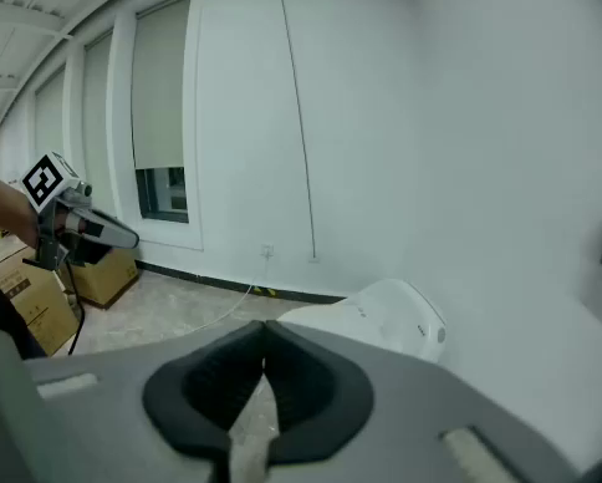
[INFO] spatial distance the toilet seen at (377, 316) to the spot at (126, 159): 224.0 cm
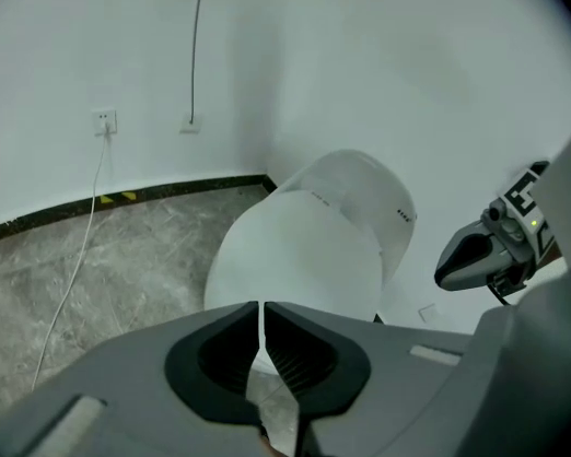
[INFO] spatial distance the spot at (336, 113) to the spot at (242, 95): 47.3 cm
